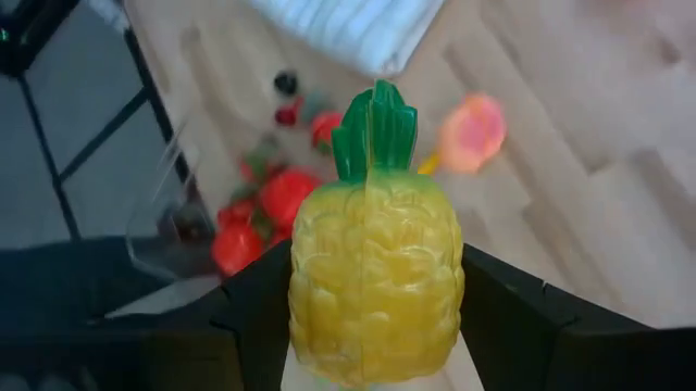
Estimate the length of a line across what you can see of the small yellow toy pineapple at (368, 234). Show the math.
Physical size ≈ 4.3 cm
Opposite edges: (293, 234), (460, 234)
Size in the image = 460 − 293 = 167 px
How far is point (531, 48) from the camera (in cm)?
28.7
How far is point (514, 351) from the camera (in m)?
0.071
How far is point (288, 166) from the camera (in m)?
0.381
